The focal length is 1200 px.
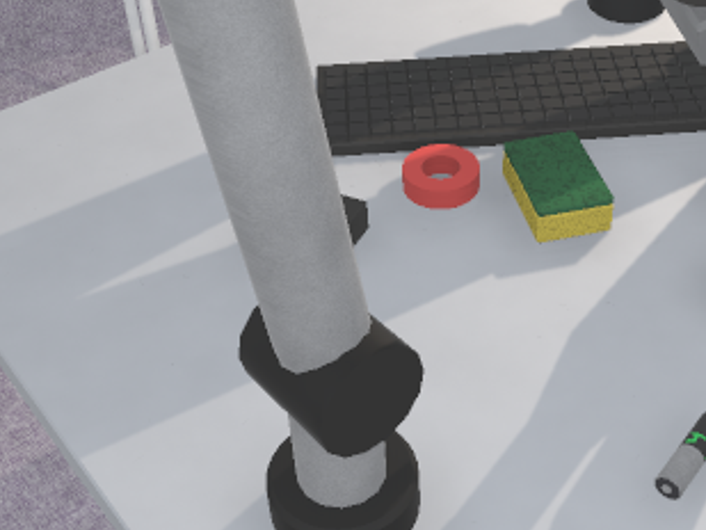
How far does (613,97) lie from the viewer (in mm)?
1040

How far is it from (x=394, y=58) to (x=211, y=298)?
35.7cm

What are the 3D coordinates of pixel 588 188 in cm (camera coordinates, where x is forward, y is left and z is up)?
(92.1, -18.3, 5.9)

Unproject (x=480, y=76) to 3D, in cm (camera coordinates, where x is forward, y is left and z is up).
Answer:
(107.7, -11.6, 17.1)

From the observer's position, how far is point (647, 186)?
3.185 feet

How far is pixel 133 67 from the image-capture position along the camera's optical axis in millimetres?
1156

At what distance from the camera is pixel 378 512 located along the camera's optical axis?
704mm

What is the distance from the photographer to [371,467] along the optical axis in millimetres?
697

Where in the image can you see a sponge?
[558, 186]

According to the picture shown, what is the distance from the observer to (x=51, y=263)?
0.945 meters

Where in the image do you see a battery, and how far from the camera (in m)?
(691, 455), 0.741 m

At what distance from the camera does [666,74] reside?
1.062 m

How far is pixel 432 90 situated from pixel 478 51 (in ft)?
0.338

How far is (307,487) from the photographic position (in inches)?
27.97
